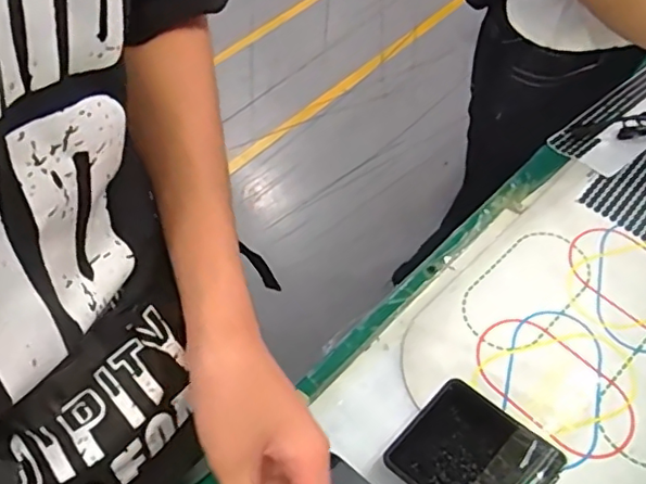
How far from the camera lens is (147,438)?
14.44 inches

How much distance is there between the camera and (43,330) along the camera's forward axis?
0.923 feet

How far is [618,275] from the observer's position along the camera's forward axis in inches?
29.92

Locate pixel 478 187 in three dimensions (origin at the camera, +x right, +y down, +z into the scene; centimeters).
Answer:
(25.6, -9.0, 100.9)

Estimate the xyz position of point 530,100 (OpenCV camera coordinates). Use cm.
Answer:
(29.0, -19.8, 85.9)

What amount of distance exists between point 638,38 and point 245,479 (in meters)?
0.70

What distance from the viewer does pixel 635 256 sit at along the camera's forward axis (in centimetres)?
77.5

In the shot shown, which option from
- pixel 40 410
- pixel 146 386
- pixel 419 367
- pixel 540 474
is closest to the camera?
pixel 40 410

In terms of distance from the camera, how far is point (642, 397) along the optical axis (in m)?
0.66

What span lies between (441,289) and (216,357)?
47.6 cm

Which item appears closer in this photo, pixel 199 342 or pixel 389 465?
pixel 199 342

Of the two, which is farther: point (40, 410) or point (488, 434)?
point (488, 434)

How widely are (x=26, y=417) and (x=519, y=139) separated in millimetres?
762

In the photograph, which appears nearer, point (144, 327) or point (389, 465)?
point (144, 327)

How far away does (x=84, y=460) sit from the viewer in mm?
339

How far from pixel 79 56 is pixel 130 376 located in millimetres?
187

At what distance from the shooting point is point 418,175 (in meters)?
1.96

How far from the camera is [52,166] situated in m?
0.26

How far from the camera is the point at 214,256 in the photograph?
0.35 meters

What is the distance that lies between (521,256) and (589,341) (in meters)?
0.14

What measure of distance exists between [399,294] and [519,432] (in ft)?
0.77

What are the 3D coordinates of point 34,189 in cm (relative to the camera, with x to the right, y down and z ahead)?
(-11.9, -2.1, 25.8)

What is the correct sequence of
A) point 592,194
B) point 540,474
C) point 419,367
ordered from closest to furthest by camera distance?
point 540,474 < point 419,367 < point 592,194
